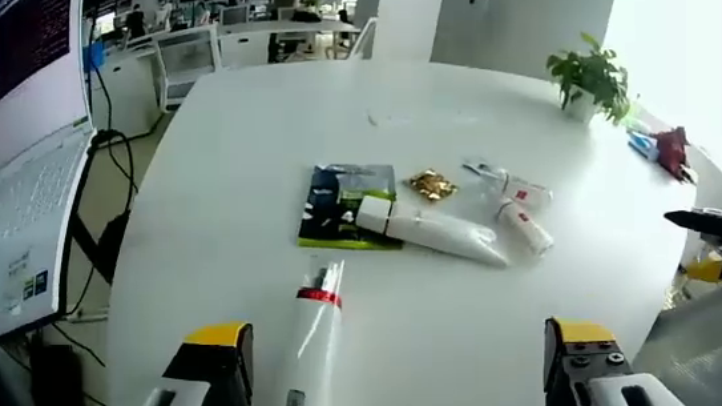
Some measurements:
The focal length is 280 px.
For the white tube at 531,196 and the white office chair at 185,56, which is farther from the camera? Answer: white office chair
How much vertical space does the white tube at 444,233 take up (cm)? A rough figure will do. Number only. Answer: 3
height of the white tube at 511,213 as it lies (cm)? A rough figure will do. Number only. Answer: 3
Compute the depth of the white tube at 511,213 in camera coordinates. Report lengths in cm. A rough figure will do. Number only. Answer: 35
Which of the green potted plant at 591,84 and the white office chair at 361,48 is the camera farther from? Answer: white office chair
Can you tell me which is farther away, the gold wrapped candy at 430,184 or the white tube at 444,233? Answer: gold wrapped candy
